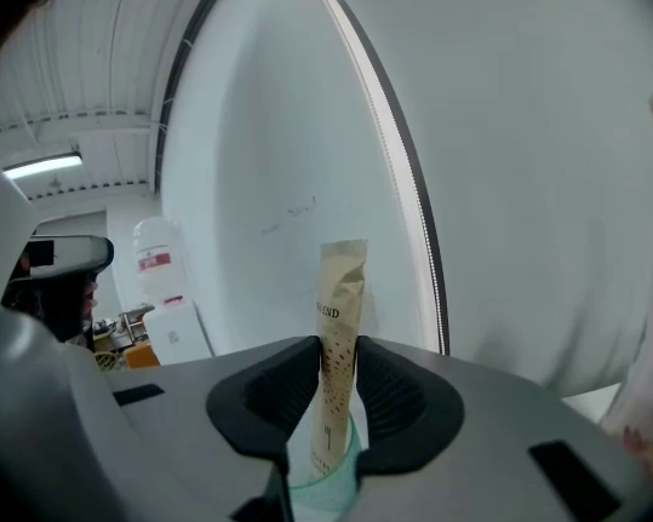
Question: How far off is pixel [183, 305] from whoever took this picture? Roughly is fine.
Answer: The camera is 900 mm from pixel [183, 305].

Question: Work out which of pixel [339, 360] and pixel [485, 127] is closer to the camera.
Answer: Pixel [339, 360] is nearer.

Question: Which of pixel [457, 105] or pixel [196, 284] is the shorter distance from the camera?
Answer: Pixel [457, 105] is in front.

